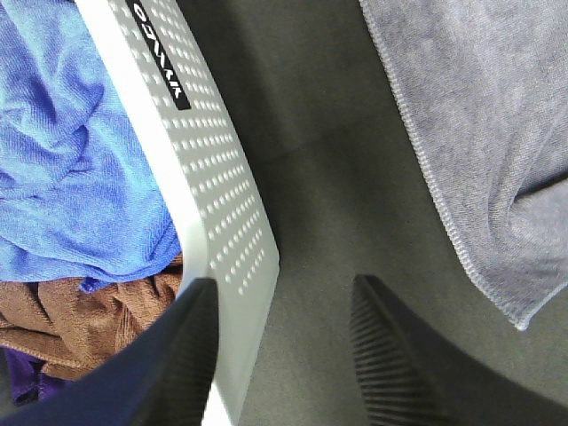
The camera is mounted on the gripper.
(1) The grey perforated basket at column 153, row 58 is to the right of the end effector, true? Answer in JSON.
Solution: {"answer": false}
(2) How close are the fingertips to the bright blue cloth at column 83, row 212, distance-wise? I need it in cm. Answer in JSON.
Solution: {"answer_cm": 19.5}
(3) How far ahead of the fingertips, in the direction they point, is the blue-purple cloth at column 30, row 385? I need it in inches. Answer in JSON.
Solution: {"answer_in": 6.0}
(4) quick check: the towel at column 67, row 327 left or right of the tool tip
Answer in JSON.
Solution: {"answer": "left"}
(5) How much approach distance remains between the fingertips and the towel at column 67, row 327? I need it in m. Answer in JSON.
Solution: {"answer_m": 0.126}
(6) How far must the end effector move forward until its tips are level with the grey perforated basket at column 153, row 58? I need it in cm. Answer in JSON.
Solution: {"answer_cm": 9.2}
